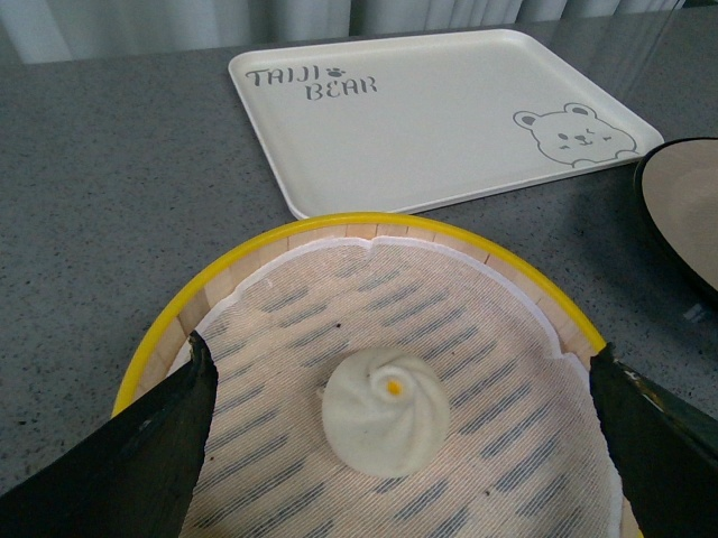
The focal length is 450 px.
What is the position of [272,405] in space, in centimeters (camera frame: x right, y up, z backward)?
(-4.1, -6.2, -21.2)

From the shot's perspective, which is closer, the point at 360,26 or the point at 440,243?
the point at 440,243

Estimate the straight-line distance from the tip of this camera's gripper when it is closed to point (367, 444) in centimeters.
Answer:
9.6

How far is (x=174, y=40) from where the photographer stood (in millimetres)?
487

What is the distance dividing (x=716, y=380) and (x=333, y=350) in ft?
0.78

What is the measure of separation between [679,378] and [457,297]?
14.8cm

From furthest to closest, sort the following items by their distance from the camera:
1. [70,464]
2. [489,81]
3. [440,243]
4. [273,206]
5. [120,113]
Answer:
[489,81], [120,113], [273,206], [440,243], [70,464]

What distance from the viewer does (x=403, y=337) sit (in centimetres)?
24.5

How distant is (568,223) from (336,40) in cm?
35.2

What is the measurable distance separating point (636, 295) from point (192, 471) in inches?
12.69

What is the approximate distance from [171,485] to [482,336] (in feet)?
0.65

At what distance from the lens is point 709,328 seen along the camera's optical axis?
0.30 meters

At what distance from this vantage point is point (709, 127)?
0.47 m

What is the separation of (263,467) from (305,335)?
0.07 meters

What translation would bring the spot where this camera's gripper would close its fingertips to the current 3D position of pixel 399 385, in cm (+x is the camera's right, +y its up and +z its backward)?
(0.9, -2.5, -8.7)

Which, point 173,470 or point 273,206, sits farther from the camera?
point 273,206

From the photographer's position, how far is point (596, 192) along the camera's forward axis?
1.270ft

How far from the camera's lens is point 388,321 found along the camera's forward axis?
25.0 cm

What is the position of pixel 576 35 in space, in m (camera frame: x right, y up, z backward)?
(0.306, 0.338, -0.623)

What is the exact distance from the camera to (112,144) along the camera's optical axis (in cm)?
37.5

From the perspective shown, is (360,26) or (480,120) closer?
(480,120)

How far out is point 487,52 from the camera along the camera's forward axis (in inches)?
22.33

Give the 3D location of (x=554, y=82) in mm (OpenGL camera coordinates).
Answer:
(229, 226, -519)

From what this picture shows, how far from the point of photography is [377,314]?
25.2 centimetres

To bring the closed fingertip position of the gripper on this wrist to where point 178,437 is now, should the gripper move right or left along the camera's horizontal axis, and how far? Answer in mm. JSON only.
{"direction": "left", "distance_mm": 42}

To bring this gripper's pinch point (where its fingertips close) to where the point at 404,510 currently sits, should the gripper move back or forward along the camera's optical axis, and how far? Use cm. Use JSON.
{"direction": "forward", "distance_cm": 8.8}

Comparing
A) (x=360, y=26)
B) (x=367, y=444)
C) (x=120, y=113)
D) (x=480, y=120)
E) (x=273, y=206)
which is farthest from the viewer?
(x=360, y=26)
